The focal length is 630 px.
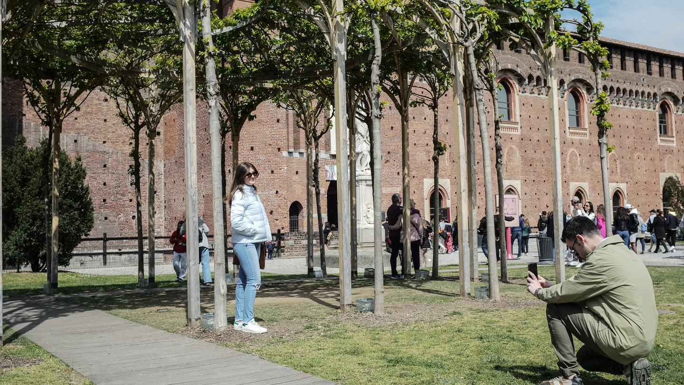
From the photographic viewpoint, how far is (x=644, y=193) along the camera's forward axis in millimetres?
42875

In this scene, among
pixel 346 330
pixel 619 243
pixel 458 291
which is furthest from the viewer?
pixel 458 291

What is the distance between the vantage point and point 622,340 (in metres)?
3.70

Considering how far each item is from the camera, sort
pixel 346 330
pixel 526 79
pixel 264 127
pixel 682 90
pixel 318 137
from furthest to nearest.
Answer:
pixel 682 90 > pixel 526 79 > pixel 264 127 > pixel 318 137 > pixel 346 330

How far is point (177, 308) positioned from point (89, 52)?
551cm

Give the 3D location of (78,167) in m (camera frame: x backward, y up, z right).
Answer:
(-21.67, 0.88, -9.13)

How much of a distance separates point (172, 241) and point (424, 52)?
6.79 meters

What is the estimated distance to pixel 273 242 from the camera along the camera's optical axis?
2695 centimetres

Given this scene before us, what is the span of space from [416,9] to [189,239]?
4.92 metres

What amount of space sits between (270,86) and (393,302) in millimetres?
5830

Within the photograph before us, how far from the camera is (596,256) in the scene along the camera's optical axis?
12.5 feet

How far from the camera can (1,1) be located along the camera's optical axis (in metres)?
6.11

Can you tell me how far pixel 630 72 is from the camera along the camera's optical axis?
4175 cm

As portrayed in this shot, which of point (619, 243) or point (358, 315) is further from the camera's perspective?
point (358, 315)

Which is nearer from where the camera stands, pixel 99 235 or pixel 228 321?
pixel 228 321

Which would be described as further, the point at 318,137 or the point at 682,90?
the point at 682,90

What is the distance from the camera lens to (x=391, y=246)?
45.2ft

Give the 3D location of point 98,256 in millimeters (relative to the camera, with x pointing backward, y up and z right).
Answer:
(-27500, -2827, -10694)

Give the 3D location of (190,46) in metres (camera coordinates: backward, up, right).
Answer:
(-6.98, 1.63, -1.69)

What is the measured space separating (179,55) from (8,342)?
26.6ft

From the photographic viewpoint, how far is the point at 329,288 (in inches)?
446

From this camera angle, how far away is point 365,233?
81.8 feet

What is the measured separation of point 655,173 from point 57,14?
1679 inches
